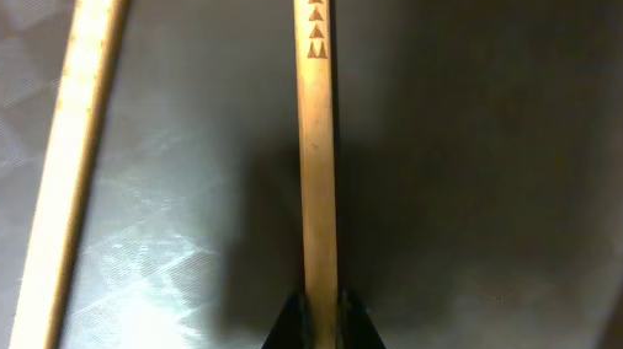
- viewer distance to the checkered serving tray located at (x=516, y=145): 96 mm
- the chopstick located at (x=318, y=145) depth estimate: 92 mm
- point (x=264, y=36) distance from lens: 92 mm
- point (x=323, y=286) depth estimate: 94 mm
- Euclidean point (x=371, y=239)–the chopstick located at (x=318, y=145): 27 mm
